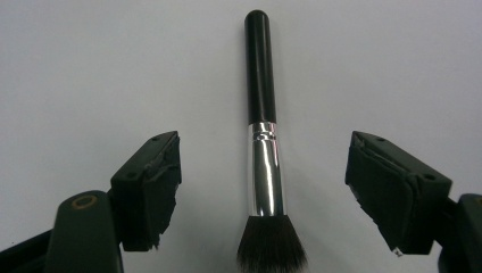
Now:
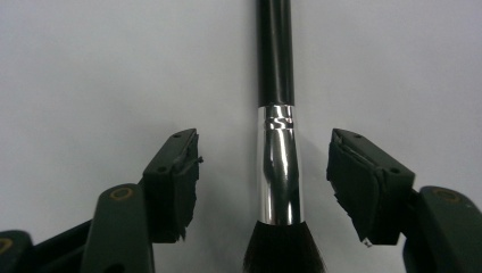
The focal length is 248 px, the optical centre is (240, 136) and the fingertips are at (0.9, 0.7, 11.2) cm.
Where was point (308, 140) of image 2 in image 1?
[289, 153]
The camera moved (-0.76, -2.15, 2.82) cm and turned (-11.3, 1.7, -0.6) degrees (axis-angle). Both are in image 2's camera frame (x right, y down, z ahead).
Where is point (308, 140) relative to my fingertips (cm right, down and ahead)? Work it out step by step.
Match in image 1: (289, 153)
Lens distortion: small
Without the rotation = (289, 153) rotated by (11.3, -1.7, 0.6) degrees = (282, 104)
Shift in y = 104 - 140 = -36 px
Pixels from centre = 104 - 136 = -32 px
Depth = (focal length * move down - pixels from centre * move ahead) / shift = (248 * (-2.15) - (-32) * 2.82) / (-36) = (-533.2 - (-90.24)) / (-36) = -442.96 / (-36) = 12.3 cm
Right of the camera = (x - centre x) * depth / focal length = (308 - 240) * 12.3 / 248 = 3.4 cm
Down from the camera = (y - centre y) * depth / focal length = (140 - 136) * 12.3 / 248 = 0.2 cm
Offset = (right, down, depth) - fingertips = (3.4, 0.2, 12.3) - (0.9, 0.7, 11.2) = (2.5, -0.5, 1.1) cm
Between the fingers? maybe
